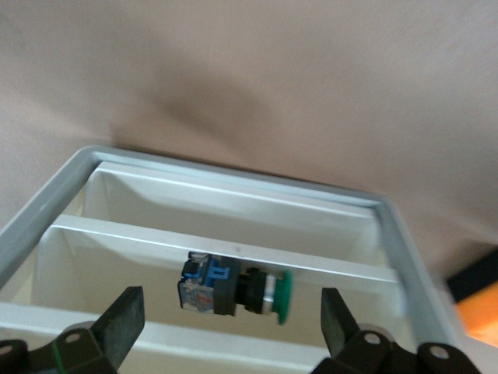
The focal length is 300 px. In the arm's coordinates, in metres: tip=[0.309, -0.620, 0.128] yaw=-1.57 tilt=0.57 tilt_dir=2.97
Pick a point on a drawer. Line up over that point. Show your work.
Drawer: at (219, 210)
Where the gripper would land: (255, 165)
Offset right in the image ~ -0.032 m
Offset up in the image ~ -0.036 m
Image right, in the arm's axes = (cos(yaw), sin(yaw)) = (cos(-1.57), sin(-1.57)) = (0.001, -1.000)
Image up, in the arm's axes = (-sin(yaw), cos(yaw)) = (1.000, 0.001)
Move = offset right * image right + offset up * image up = -0.032 * (0.001, -1.000) + (-0.036) * (1.000, 0.001) = (-0.036, 0.032) m
Goal = tip + move = (0.309, -0.620) + (-0.036, 0.032) = (0.273, -0.588) m
Length of the move = sqrt((-0.036)**2 + 0.032**2) = 0.048 m
Lined up before moving (within 0.02 m)? 0.048 >= 0.02, so no
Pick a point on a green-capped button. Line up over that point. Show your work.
Green-capped button: at (233, 290)
Where the gripper would land: (255, 165)
Offset right in the image ~ -0.005 m
Offset up in the image ~ -0.028 m
Image right, in the arm's axes = (cos(yaw), sin(yaw)) = (cos(-1.57), sin(-1.57)) = (0.001, -1.000)
Image up, in the arm's axes = (-sin(yaw), cos(yaw)) = (1.000, 0.001)
Move = offset right * image right + offset up * image up = -0.005 * (0.001, -1.000) + (-0.028) * (1.000, 0.001) = (-0.028, 0.005) m
Goal = tip + move = (0.309, -0.620) + (-0.028, 0.005) = (0.281, -0.615) m
Length of the move = sqrt((-0.028)**2 + 0.005**2) = 0.028 m
Lined up before moving (within 0.02 m)? 0.028 >= 0.02, so no
